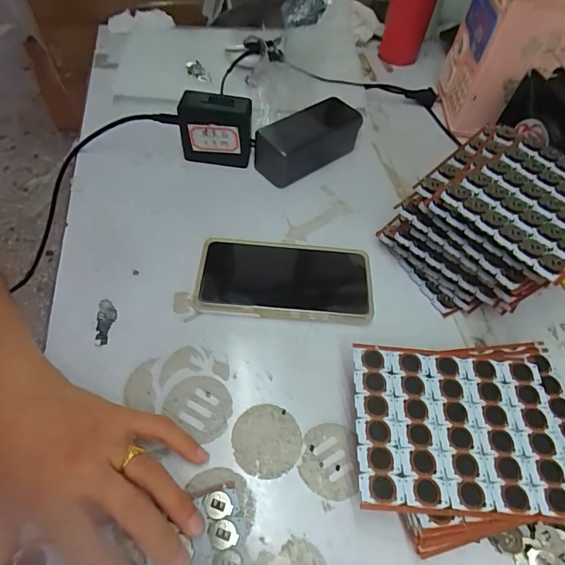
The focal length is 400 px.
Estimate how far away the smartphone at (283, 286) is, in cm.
39.3
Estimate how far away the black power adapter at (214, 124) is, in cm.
46.4
